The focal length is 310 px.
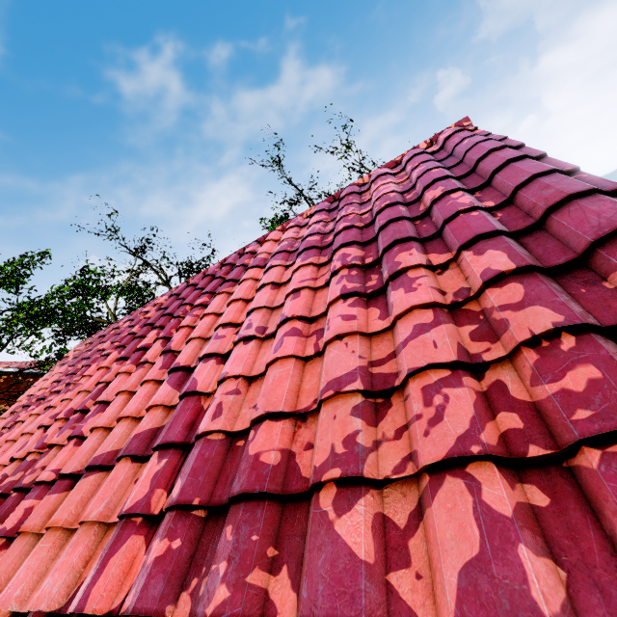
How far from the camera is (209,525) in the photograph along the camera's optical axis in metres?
1.78

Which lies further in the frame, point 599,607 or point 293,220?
point 293,220

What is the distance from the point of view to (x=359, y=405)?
174 cm

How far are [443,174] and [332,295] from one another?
1.90 meters

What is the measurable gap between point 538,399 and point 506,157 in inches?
94.9

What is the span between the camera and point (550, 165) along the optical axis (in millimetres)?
2496

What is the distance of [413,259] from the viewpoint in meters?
2.43

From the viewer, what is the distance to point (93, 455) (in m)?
3.00

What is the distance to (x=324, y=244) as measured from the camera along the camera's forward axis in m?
3.92

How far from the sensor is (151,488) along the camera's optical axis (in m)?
2.18

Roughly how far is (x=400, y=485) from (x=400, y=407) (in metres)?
0.39

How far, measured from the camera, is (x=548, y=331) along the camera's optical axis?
4.60 ft

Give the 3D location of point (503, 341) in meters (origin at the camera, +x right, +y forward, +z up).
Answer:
(0.99, 1.57, -0.17)

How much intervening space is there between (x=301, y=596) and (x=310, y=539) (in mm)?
185

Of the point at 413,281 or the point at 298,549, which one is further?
the point at 413,281

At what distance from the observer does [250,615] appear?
1265mm

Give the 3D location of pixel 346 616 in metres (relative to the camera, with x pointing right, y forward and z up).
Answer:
(0.13, 1.06, -1.06)

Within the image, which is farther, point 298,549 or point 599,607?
point 298,549

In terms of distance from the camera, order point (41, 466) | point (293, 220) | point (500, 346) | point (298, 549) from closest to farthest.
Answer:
point (298, 549) → point (500, 346) → point (41, 466) → point (293, 220)

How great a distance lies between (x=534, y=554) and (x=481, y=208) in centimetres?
235

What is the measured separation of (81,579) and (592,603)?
2707 mm

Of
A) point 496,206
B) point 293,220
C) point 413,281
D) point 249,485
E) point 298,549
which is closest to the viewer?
point 298,549

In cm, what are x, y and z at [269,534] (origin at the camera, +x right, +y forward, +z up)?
(-19, 150, -110)
